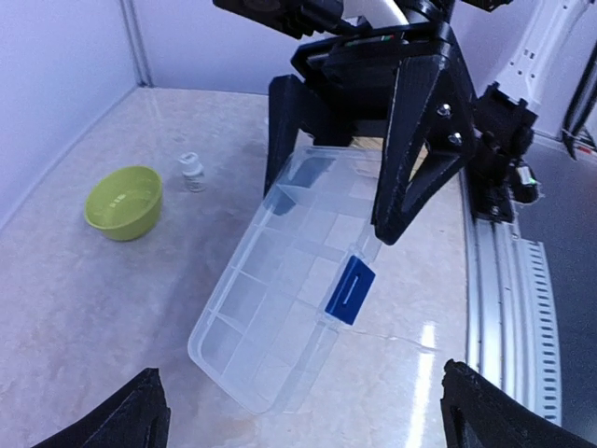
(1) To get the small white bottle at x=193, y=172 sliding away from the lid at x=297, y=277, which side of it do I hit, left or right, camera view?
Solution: right
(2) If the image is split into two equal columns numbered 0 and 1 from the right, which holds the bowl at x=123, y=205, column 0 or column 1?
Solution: column 1
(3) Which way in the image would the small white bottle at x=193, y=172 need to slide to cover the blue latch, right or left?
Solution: right
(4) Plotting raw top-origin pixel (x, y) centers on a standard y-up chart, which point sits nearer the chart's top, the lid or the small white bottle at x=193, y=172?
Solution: the lid
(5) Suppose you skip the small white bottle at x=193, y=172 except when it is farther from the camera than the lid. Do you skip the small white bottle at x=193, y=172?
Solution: no
